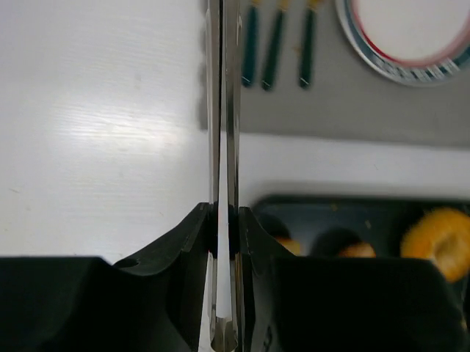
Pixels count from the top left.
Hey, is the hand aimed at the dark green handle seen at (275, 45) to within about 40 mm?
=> No.
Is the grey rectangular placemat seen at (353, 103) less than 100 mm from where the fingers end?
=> No.
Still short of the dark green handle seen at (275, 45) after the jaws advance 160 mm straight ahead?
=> Yes.
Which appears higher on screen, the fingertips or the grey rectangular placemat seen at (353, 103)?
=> The grey rectangular placemat seen at (353, 103).
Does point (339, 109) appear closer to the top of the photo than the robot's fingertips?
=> Yes.
